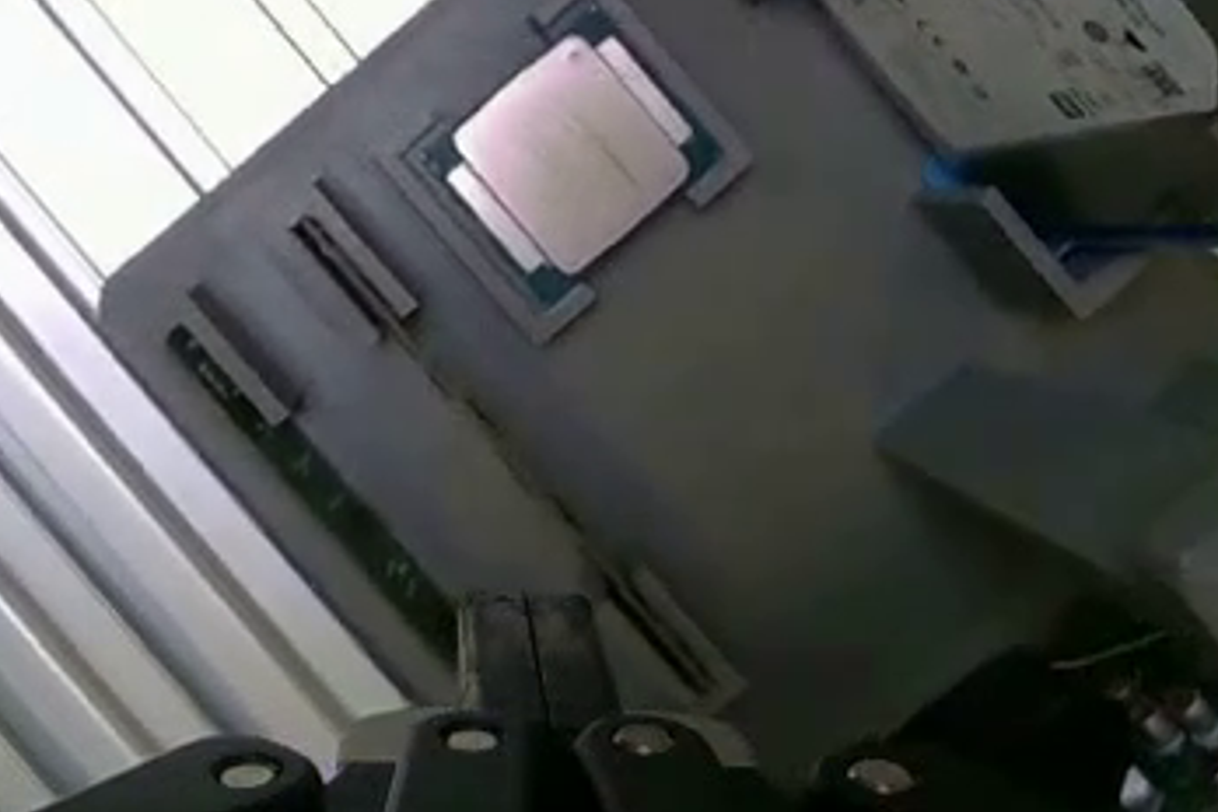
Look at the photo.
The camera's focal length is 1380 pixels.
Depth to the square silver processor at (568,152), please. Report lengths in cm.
Roughly 30.5 cm

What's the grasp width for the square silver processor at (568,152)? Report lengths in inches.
Roughly 1.9 in

